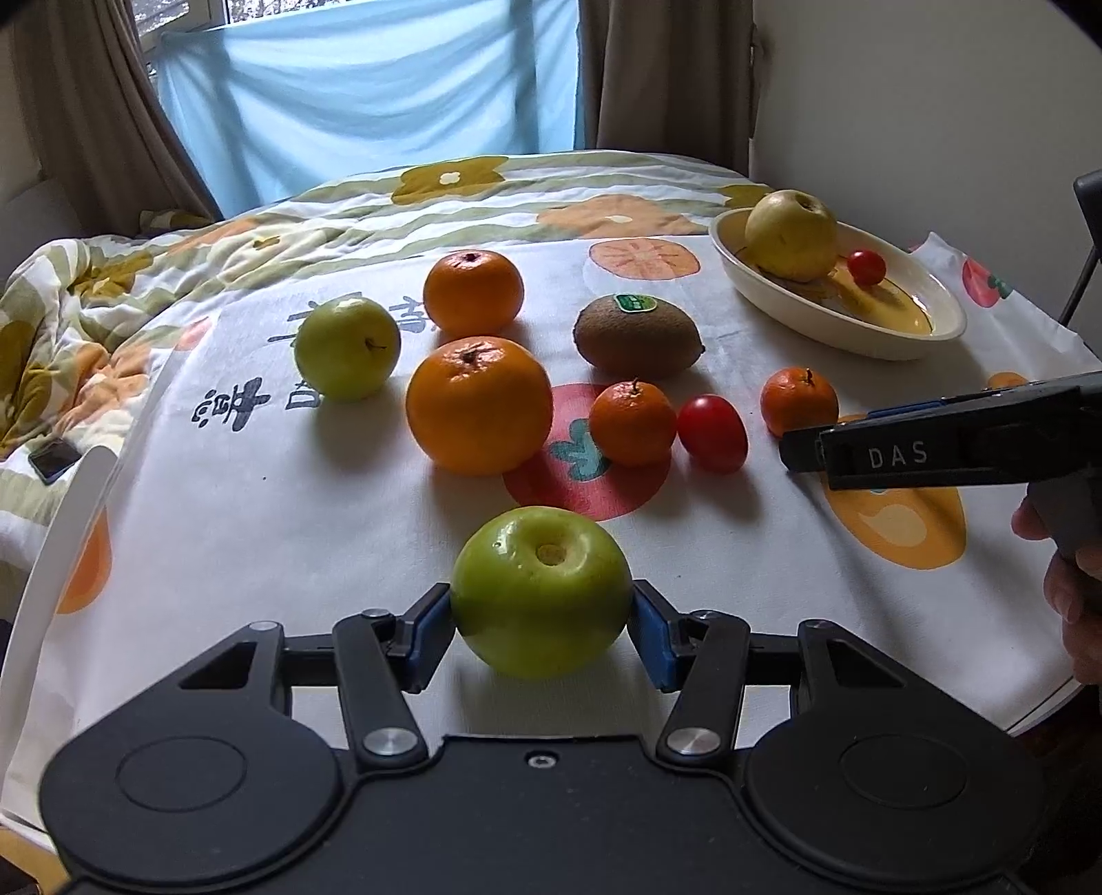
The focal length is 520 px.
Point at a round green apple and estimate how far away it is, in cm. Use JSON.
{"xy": [541, 591], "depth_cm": 12.1}
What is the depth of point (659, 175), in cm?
101.5
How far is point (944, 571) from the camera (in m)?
0.17
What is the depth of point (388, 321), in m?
0.24
